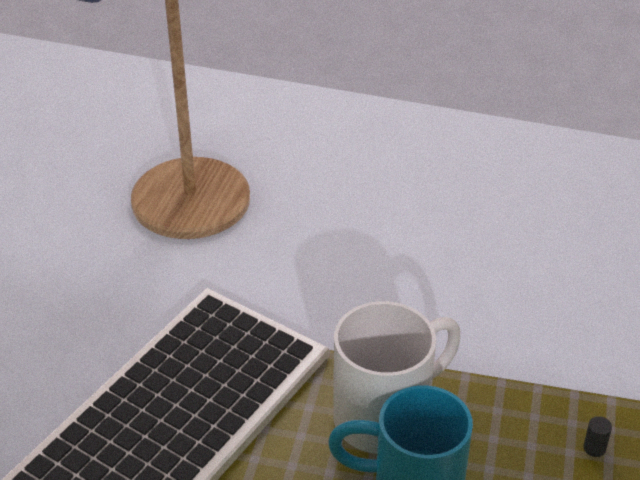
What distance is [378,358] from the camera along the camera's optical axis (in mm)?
936

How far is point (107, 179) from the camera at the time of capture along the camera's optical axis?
1.16 meters

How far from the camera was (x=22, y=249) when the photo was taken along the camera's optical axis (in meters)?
1.08

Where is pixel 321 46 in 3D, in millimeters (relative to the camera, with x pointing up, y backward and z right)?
(513, -3055, 4)

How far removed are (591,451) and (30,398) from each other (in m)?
0.45

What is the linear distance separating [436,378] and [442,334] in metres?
0.05

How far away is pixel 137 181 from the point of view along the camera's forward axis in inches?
44.67

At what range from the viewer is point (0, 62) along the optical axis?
131.8cm

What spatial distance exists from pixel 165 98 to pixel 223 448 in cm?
50.0

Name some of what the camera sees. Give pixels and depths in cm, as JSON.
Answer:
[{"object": "keyboard", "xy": [182, 400], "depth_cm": 92.0}, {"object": "mug", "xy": [387, 350], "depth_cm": 92.9}]

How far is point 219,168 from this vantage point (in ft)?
3.77

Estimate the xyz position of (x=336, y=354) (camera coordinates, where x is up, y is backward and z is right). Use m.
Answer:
(-0.086, -0.864, 0.012)

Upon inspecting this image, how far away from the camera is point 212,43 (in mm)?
3067

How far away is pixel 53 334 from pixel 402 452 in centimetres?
35.2

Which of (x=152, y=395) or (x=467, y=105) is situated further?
(x=467, y=105)

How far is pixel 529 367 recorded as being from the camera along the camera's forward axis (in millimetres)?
969

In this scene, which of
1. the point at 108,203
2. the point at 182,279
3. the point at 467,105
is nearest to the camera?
the point at 182,279

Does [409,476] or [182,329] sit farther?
[182,329]
